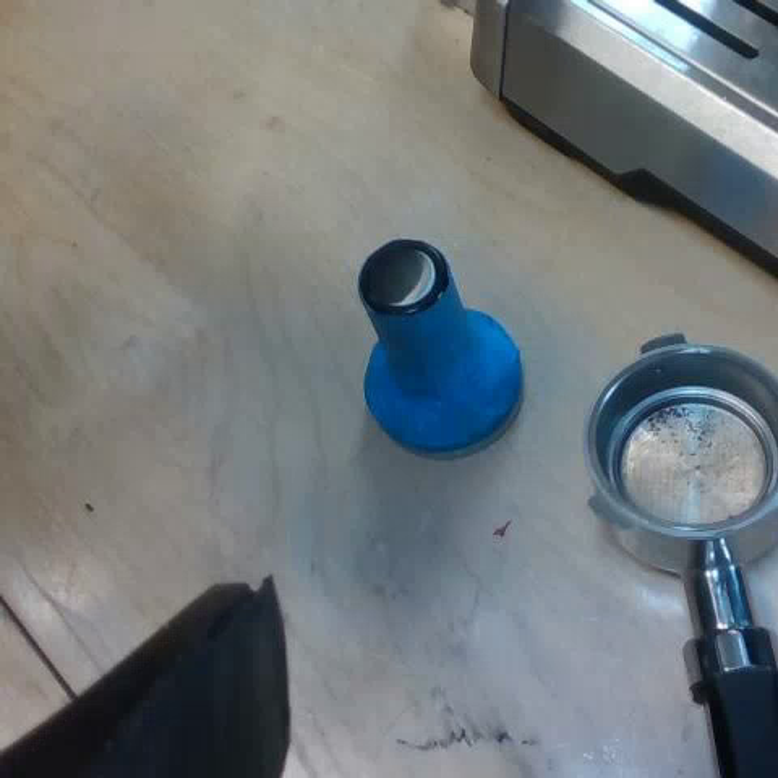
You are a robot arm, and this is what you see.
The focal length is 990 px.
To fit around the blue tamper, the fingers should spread 0.045m.
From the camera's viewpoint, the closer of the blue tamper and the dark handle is the dark handle.
